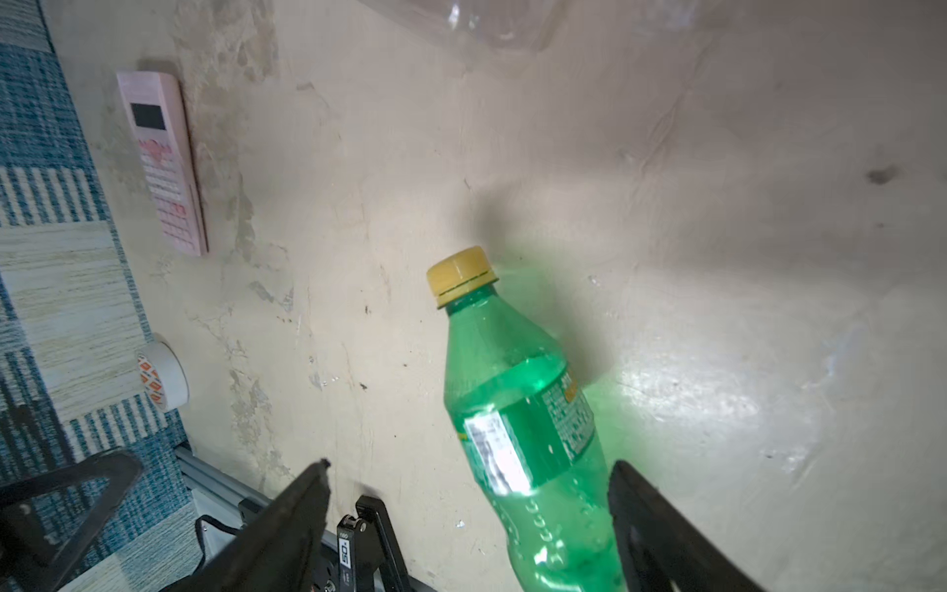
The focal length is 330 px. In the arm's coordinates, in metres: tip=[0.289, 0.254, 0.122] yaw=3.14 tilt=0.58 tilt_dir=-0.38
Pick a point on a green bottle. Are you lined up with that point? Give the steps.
Green bottle: at (514, 399)
Spot straight below the gripper: (524, 401)
Gap right in the image ~ -0.004 m
Gap up in the image ~ 0.000 m
Image right, in the arm's axes = (cos(yaw), sin(yaw)) = (cos(3.14), sin(3.14)) = (-1.000, 0.002)
Image up, in the arm's axes = (-sin(yaw), cos(yaw)) = (-0.002, -1.000)
Move = gap right * image right + gap up * image up = -0.004 * (-1.000, 0.002) + 0.000 * (-0.002, -1.000) = (0.004, 0.000) m
New position = tip + move = (0.289, 0.254) + (0.004, 0.000) = (0.293, 0.254) m
Distance to move = sqrt(0.004**2 + 0.000**2) = 0.004 m
Lined up (within 0.02 m)? 0.004 < 0.02, so yes
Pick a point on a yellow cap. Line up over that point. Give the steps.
Yellow cap: at (465, 272)
Spot straight below the gripper: (524, 401)
Gap right in the image ~ -0.032 m
Gap up in the image ~ 0.044 m
Image right, in the arm's axes = (cos(yaw), sin(yaw)) = (cos(3.14), sin(3.14)) = (-1.000, 0.002)
Image up, in the arm's axes = (-sin(yaw), cos(yaw)) = (-0.002, -1.000)
Move = gap right * image right + gap up * image up = -0.032 * (-1.000, 0.002) + 0.044 * (-0.002, -1.000) = (0.032, -0.044) m
New position = tip + move = (0.289, 0.254) + (0.032, -0.044) = (0.321, 0.210) m
Distance to move = sqrt(0.032**2 + (-0.044)**2) = 0.054 m
Lined up before the move (within 0.02 m)? 0.054 >= 0.02, so no
